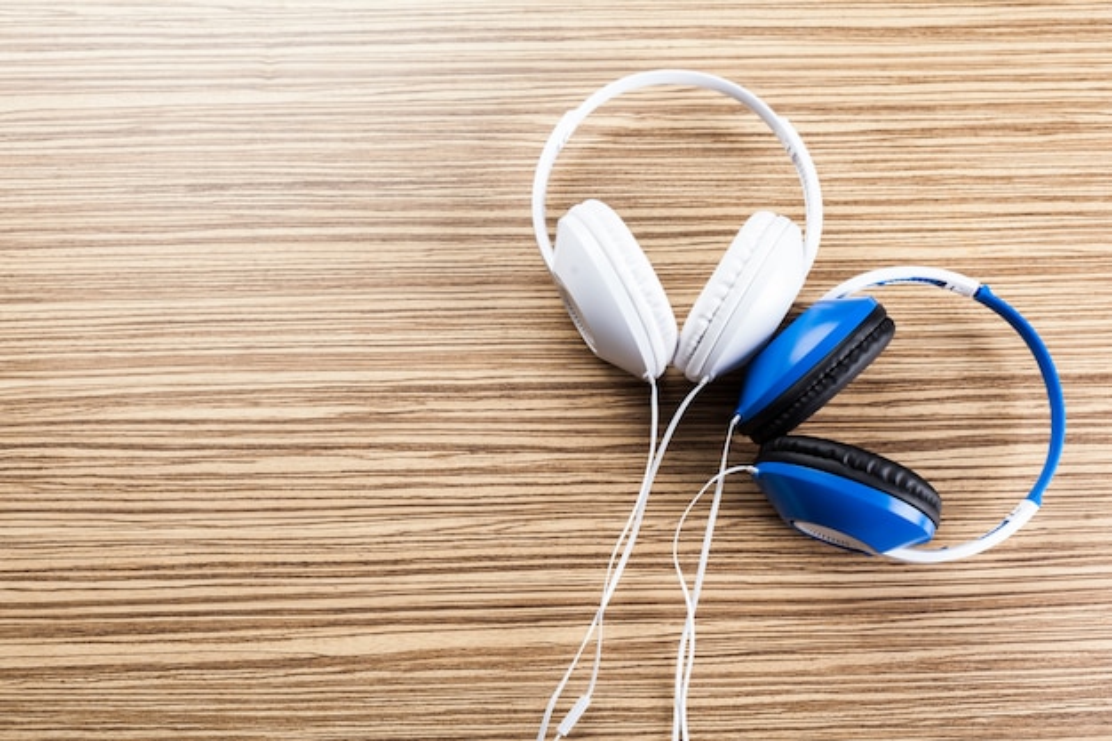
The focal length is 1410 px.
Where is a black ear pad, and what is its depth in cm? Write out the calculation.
Position in the image: (855, 470)
Edges: (768, 441), (940, 498)
Span in pixels = √((940 - 768)² + (498 - 441)²) = 181 px
True span ≈ 9.4 cm
Distance from the camera = focal length · true span / span in pixels = 1410 · 9.4 / 181 = 73.2 cm
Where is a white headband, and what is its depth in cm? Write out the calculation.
Position in the image: (679, 80)
Edges: (548, 144), (807, 151)
Span in pixels = √((807 - 548)² + (151 - 144)²) = 259 px
True span ≈ 14.5 cm
Distance from the camera = focal length · true span / span in pixels = 1410 · 14.5 / 259 = 78.9 cm
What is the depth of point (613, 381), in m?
0.817
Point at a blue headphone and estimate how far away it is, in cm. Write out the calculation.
Position in the image: (846, 470)
Edges: (796, 320), (949, 558)
Span in pixels = √((949 - 796)² + (558 - 320)²) = 283 px
True span ≈ 14.7 cm
Distance from the camera = focal length · true span / span in pixels = 1410 · 14.7 / 283 = 73.2 cm
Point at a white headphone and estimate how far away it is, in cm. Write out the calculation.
Position in the image: (633, 283)
Edges: (537, 237), (803, 279)
Span in pixels = √((803 - 537)² + (279 - 237)²) = 269 px
True span ≈ 14.3 cm
Distance from the camera = focal length · true span / span in pixels = 1410 · 14.3 / 269 = 75.0 cm
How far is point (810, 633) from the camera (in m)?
0.795
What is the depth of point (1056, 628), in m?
0.799
